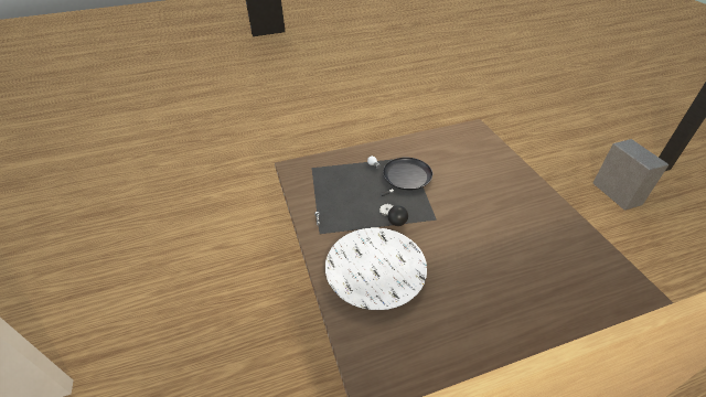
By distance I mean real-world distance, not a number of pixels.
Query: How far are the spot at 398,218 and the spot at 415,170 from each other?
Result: 26 centimetres.
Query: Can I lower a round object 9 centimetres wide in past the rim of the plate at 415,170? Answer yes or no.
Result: Yes.
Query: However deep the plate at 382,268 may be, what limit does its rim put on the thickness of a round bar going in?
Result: 24 centimetres.
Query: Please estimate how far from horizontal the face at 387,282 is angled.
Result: 0°.
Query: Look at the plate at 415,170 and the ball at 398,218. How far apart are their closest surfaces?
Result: 10 centimetres.
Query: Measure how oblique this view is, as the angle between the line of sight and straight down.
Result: 47°.
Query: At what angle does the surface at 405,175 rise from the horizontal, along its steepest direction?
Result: 0°.
